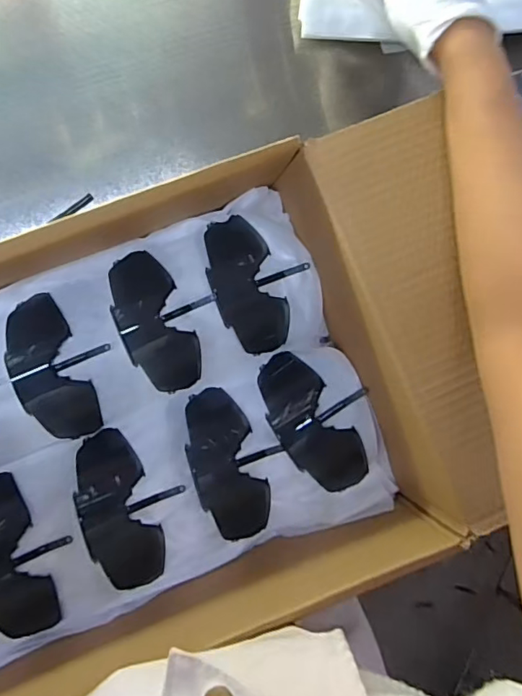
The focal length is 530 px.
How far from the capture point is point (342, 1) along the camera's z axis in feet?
1.403

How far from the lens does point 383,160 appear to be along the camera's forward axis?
39.3cm

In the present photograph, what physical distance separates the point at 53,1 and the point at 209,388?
1.236ft

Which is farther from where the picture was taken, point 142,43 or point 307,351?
point 307,351

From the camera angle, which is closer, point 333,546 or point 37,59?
point 37,59

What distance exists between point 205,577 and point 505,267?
381 millimetres

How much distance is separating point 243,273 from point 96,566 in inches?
10.99

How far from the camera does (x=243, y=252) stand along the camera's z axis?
0.482 m

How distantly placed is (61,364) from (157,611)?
24.1 cm

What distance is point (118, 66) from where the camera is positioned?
42.0 cm

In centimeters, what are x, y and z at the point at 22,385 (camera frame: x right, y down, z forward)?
(-20.8, 2.6, 45.2)

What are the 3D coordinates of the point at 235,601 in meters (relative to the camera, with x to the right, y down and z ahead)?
(-0.027, 0.219, 0.521)

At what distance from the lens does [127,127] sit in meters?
0.422

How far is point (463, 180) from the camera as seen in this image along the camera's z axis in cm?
37.3

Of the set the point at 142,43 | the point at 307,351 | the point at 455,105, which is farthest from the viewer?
the point at 307,351

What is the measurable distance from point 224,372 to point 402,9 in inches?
13.70

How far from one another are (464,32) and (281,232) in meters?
0.215

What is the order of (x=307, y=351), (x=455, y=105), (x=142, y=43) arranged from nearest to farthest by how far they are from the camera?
1. (x=455, y=105)
2. (x=142, y=43)
3. (x=307, y=351)

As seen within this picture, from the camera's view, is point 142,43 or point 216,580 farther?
point 216,580

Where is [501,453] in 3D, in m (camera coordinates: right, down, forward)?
(0.133, 0.054, 0.324)

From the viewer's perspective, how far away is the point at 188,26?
427 millimetres

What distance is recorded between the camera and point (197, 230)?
492 mm

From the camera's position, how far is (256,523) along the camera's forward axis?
0.507 metres
